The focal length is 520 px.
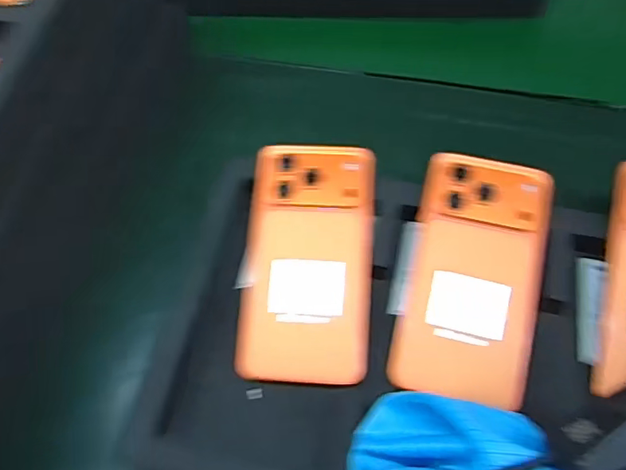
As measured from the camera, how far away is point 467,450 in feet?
0.780

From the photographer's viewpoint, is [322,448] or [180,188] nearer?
[322,448]

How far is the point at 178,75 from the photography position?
0.430 meters

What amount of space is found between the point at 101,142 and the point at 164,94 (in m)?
0.073

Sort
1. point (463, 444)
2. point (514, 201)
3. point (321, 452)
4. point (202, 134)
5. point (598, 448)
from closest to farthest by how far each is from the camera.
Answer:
point (598, 448)
point (463, 444)
point (321, 452)
point (514, 201)
point (202, 134)

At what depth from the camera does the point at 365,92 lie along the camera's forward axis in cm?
48.8

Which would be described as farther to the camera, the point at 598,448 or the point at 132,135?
the point at 132,135

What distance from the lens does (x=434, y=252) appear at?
340 mm

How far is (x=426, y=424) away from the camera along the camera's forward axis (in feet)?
0.854

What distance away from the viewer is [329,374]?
1.048 feet

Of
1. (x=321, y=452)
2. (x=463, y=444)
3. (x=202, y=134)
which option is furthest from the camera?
(x=202, y=134)

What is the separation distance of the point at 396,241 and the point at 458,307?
64 millimetres

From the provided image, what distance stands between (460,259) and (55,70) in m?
0.291

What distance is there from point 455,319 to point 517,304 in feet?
0.129

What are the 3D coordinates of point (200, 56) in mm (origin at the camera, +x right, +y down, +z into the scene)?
(-97, -155, 446)

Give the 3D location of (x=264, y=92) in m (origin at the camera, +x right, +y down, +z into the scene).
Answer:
(-0.044, -0.131, 0.474)

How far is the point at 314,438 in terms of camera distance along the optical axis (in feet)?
1.006

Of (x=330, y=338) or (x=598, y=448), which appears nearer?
(x=598, y=448)

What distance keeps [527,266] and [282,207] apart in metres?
0.165

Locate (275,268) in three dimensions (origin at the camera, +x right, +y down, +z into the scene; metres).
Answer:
(-0.025, 0.022, 0.341)

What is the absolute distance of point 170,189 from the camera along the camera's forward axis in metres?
0.406

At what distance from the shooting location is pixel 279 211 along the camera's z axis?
0.356 metres

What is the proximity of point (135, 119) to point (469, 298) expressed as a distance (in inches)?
10.97
